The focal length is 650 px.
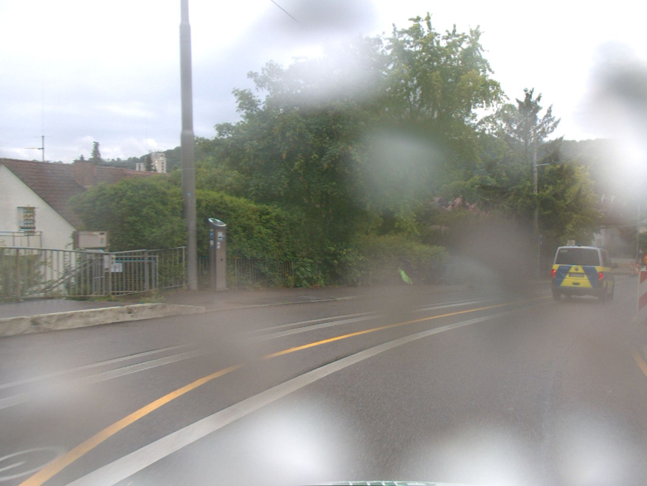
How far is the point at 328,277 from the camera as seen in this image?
75.3 ft

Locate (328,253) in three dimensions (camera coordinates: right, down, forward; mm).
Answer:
(193, 354, 22907)

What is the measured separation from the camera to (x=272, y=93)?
22.5 meters

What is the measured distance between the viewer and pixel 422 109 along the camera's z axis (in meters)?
39.0

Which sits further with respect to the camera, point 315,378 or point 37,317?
point 37,317

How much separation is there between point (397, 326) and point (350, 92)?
11580 mm

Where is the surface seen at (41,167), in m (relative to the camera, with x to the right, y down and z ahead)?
(-16.38, -4.17, 38.63)

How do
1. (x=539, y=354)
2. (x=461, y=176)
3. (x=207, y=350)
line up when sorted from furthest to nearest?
(x=461, y=176) → (x=539, y=354) → (x=207, y=350)

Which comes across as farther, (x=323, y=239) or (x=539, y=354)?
(x=323, y=239)

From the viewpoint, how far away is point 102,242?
14337mm

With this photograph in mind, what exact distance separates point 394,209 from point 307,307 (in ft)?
69.2

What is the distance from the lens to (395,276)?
2666 centimetres

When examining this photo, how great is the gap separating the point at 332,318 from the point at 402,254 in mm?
15221

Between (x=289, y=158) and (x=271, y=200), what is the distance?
157cm

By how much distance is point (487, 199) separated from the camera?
51592 mm

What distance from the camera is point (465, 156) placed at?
3843 centimetres

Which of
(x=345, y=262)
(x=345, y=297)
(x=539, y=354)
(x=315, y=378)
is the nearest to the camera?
(x=315, y=378)

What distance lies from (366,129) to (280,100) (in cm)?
309

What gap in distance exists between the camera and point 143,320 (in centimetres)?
1164

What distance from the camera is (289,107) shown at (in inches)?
867

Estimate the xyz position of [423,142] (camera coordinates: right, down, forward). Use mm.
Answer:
(5891, -5642, 38180)

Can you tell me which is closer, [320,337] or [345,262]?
[320,337]

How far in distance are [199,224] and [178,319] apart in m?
5.46
